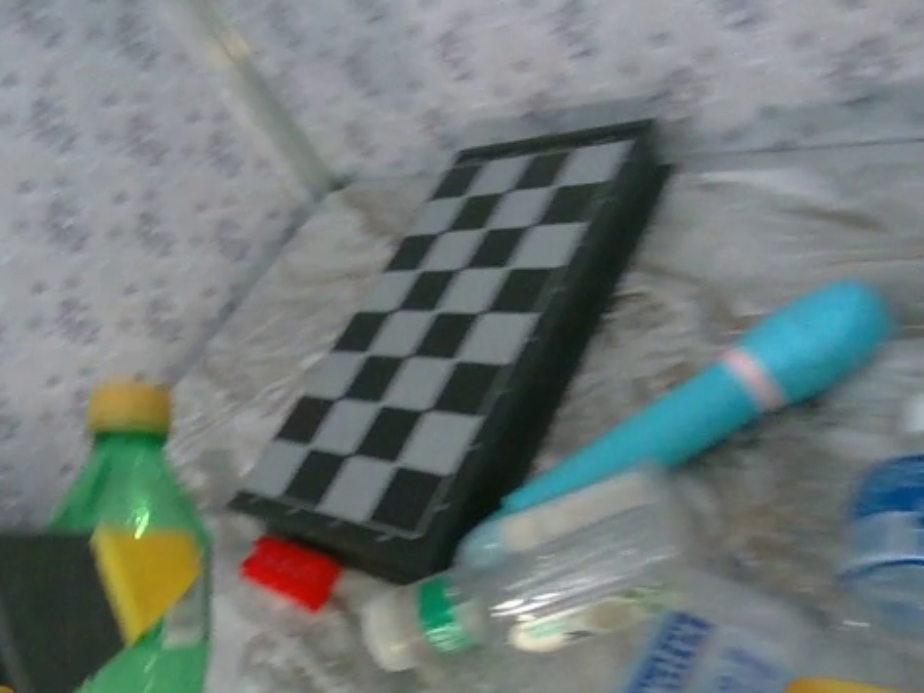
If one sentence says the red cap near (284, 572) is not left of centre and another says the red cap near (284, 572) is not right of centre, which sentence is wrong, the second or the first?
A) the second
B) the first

B) the first

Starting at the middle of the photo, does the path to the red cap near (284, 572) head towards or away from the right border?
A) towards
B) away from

B) away from

